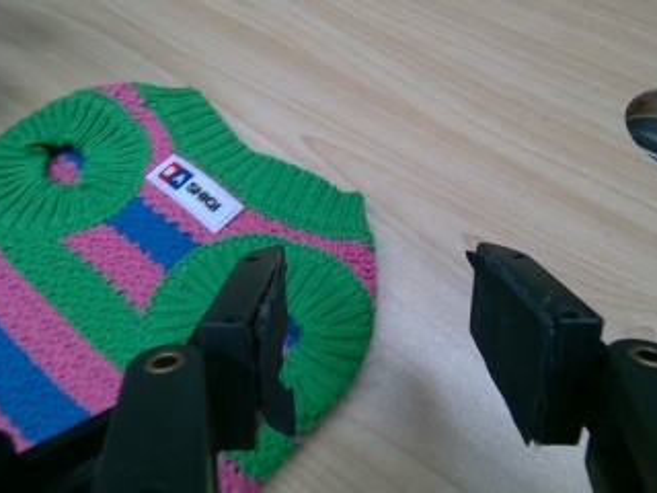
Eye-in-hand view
what depth is the spot at pixel x=42, y=300 at
A rough figure will do.
144 millimetres
What's the range from the camera to the spot at pixel x=255, y=307? A rough figure will do.
74 millimetres
Where along the depth axis is the spot at pixel x=97, y=83, counting from the camera? A rough figure will do.
207 millimetres
Is the spot at pixel x=204, y=54 less than 100 millimetres from the camera?
No
depth from camera for the spot at pixel x=514, y=33
A rough figure will do.
212 millimetres
For the spot at pixel x=163, y=48 and the spot at pixel x=116, y=91, which is farther from the camera?
The spot at pixel x=163, y=48
